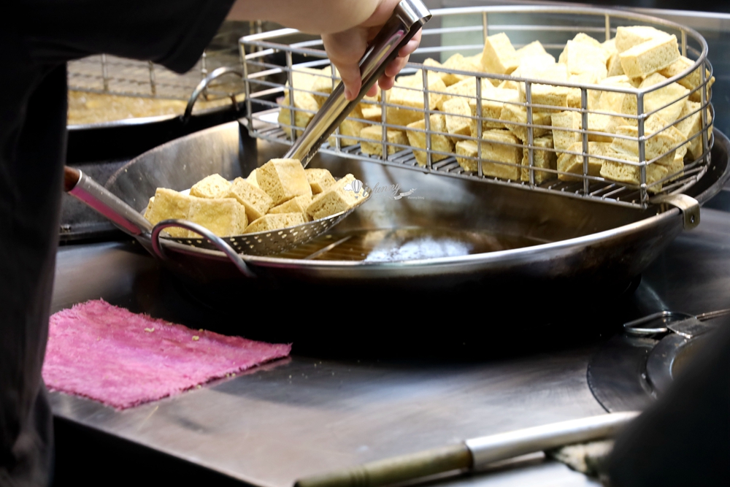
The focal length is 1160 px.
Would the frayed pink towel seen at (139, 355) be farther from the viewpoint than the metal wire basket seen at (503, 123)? no
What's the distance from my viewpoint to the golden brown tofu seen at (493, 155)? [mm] 1273
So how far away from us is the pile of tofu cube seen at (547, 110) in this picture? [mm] 1230
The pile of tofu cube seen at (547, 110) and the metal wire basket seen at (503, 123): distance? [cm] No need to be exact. 5
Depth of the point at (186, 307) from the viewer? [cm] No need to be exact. 119
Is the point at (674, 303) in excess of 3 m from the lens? no
